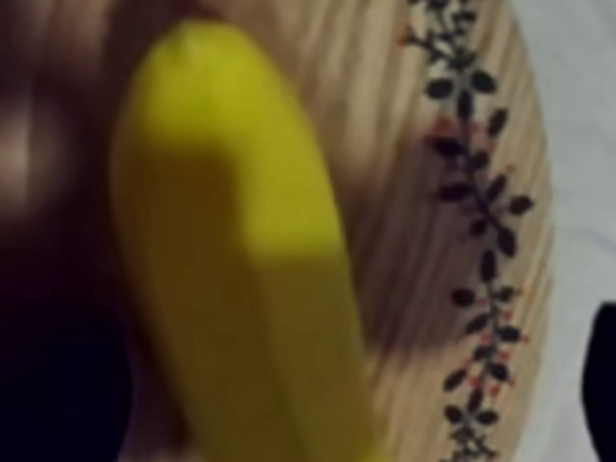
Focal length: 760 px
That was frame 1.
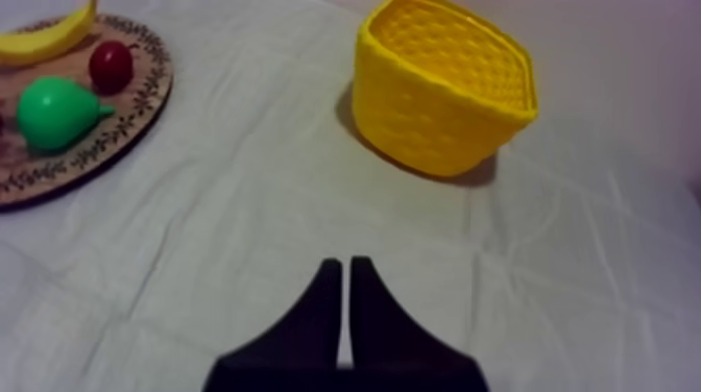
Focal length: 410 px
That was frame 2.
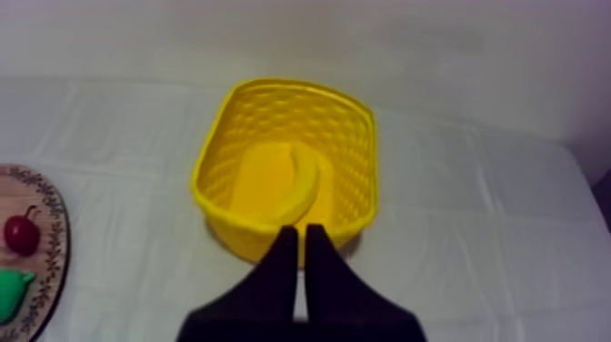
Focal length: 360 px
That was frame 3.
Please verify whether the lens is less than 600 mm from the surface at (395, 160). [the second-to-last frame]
Yes.
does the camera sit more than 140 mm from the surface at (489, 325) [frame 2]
Yes.
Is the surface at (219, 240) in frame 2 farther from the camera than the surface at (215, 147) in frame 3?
No.
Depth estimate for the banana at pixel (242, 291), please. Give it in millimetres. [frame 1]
About 108 mm.
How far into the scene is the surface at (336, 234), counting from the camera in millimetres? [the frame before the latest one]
About 317 mm.
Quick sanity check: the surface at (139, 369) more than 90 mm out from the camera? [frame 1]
Yes.
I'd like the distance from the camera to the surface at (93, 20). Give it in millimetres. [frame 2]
About 353 mm.
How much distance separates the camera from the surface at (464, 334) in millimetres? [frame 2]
About 291 mm.
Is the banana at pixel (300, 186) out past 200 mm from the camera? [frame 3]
Yes.
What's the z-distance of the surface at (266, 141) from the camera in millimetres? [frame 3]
About 474 mm.
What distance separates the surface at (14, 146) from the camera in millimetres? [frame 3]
About 412 mm.
